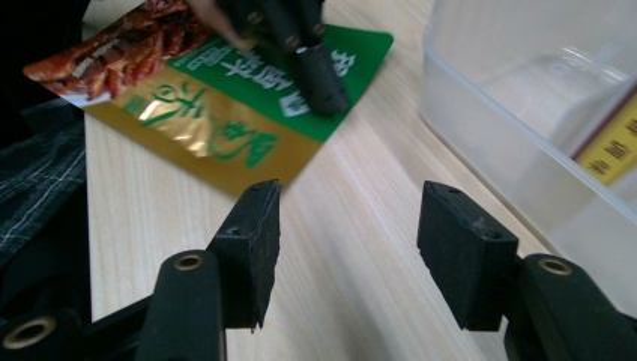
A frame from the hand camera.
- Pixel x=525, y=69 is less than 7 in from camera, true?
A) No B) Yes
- A) No
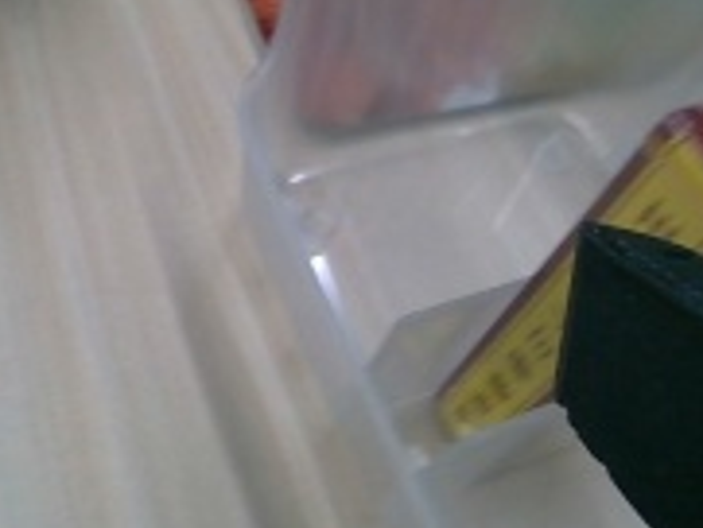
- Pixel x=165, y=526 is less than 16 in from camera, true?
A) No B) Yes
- B) Yes
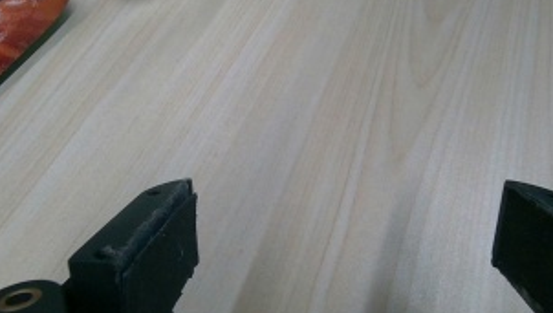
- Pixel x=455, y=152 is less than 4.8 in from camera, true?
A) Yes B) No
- B) No
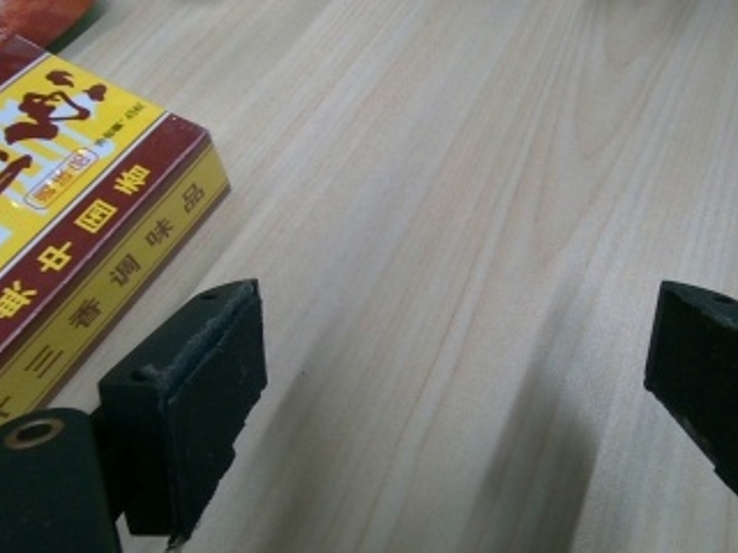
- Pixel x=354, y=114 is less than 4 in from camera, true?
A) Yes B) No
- B) No
